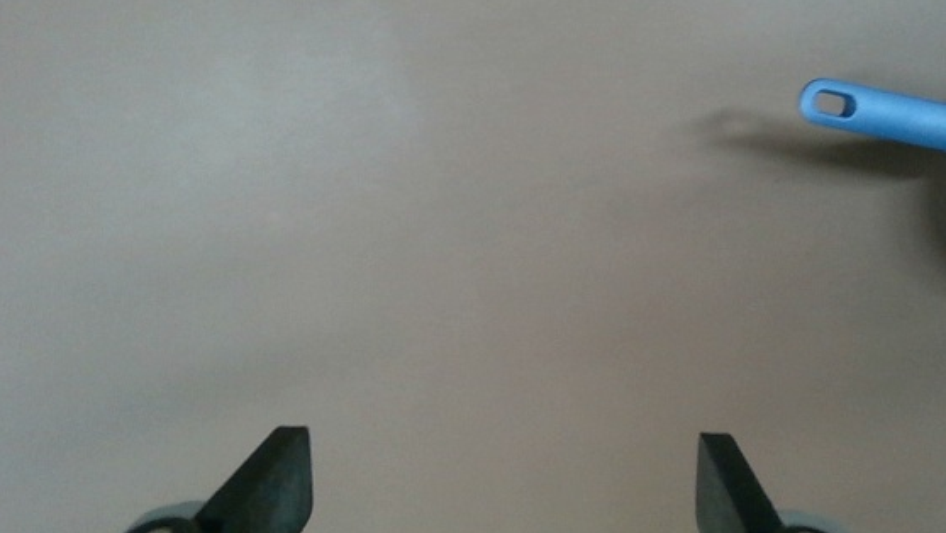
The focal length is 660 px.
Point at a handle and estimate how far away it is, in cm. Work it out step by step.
Pixel: (914, 121)
Edge pixels: (910, 144), (919, 98)
Size in pixels = √((919 - 910)² + (144 - 98)²) = 47 px
True size ≈ 3.0 cm
Depth = focal length × true size / size in pixels = 660 × 3.0 / 47 = 42.1 cm
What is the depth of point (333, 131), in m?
0.527
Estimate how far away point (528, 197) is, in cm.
53.7
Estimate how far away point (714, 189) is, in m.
0.533
